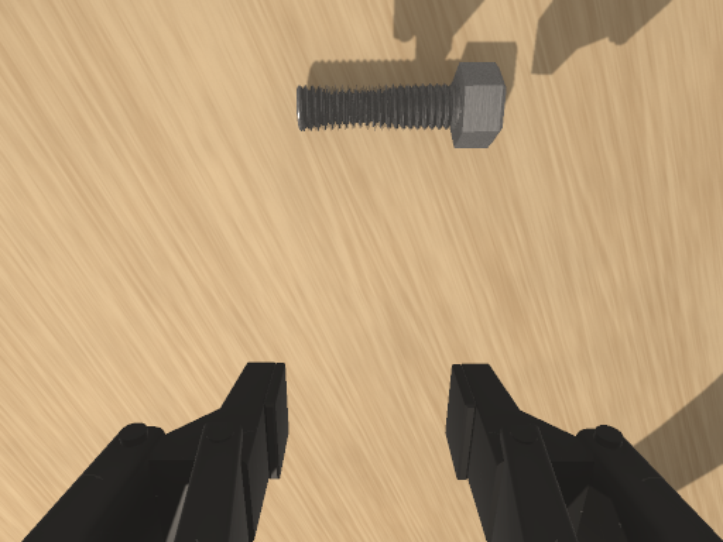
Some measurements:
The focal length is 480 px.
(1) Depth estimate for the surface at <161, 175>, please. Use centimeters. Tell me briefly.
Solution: Approximately 23.8 cm.
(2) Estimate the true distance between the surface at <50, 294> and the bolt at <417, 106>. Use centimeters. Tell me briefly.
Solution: ~21.8 cm
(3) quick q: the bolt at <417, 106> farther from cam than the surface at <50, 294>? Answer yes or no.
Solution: no
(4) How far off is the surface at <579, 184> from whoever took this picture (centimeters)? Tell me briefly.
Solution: Somewhere near 24.2 cm.
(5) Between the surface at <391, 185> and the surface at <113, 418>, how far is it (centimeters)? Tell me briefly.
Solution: About 22.0 cm apart.
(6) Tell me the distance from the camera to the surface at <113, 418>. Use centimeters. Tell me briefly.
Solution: Depth: 29.4 cm.
